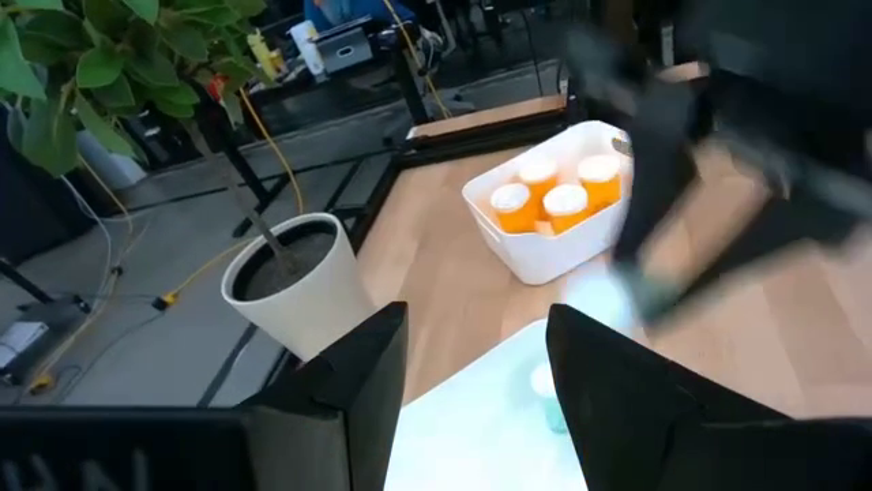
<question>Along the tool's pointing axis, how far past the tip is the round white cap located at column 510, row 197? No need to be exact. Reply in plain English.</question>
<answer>Approx. 40 cm.</answer>
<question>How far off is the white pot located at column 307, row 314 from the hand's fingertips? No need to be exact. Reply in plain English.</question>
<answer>34 cm, roughly.</answer>
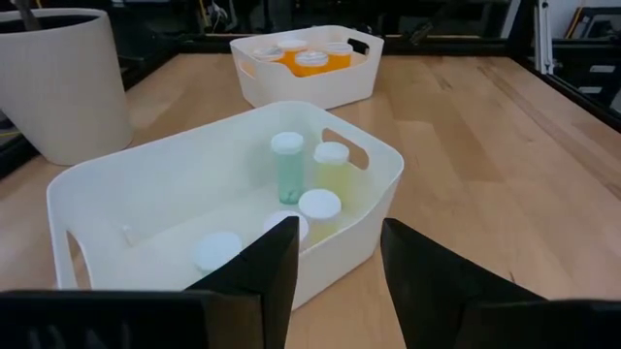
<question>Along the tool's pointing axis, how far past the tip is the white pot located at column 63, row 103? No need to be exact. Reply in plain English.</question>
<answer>Approx. 22 cm.</answer>
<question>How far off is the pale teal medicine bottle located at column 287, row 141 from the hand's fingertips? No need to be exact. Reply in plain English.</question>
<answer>16 cm, roughly.</answer>
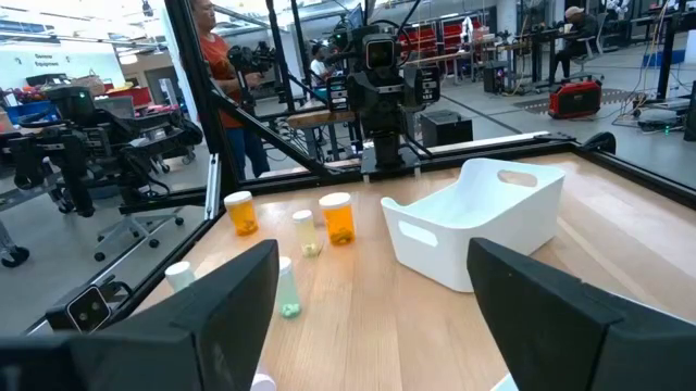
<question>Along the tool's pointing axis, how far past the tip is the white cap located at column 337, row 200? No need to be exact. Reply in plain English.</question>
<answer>Approx. 37 cm.</answer>
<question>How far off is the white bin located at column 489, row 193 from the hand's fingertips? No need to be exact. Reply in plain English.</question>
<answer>43 cm, roughly.</answer>
